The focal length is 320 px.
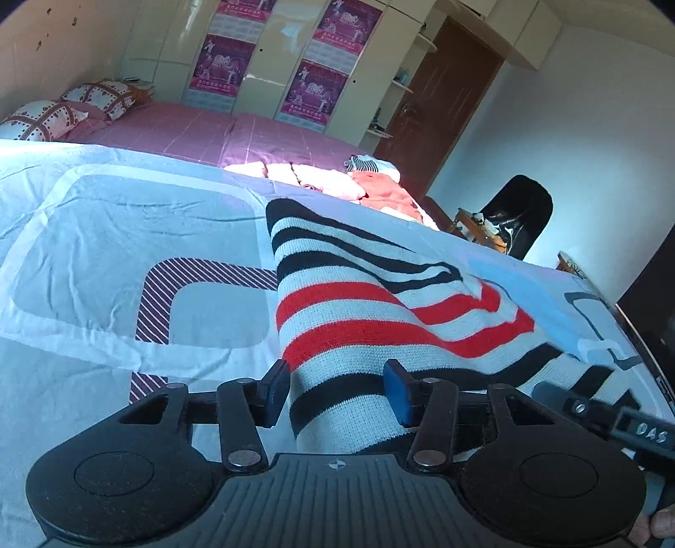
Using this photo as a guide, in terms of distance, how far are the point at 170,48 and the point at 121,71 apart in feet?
1.396

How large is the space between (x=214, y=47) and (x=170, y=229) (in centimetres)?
233.2

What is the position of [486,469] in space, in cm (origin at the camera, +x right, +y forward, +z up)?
(3.0, 5.3, -3.7)

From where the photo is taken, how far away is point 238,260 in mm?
266

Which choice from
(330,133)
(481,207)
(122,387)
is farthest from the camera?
(481,207)

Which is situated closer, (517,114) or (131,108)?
(131,108)

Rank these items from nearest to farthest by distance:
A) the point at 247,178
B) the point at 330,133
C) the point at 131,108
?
the point at 247,178 → the point at 131,108 → the point at 330,133

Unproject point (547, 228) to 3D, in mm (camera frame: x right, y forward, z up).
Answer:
(1737, 2185, 539)

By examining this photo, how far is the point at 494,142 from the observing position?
2.714 meters

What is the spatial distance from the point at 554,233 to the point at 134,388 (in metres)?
2.780

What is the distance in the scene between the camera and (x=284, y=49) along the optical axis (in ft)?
5.845

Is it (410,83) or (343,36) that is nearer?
(343,36)

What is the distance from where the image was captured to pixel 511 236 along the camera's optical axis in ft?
7.598

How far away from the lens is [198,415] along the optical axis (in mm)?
84

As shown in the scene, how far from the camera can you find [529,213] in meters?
2.212

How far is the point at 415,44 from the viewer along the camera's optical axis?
6.973 feet

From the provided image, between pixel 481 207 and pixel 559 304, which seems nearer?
pixel 559 304

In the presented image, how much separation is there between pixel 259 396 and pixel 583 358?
55.9 centimetres

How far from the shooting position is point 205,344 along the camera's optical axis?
0.191 metres

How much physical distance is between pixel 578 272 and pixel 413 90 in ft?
7.435

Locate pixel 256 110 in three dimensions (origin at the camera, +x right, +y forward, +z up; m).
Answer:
(-0.636, 2.074, 1.399)

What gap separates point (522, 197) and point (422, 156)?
4.310ft

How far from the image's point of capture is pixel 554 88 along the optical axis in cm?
197.4
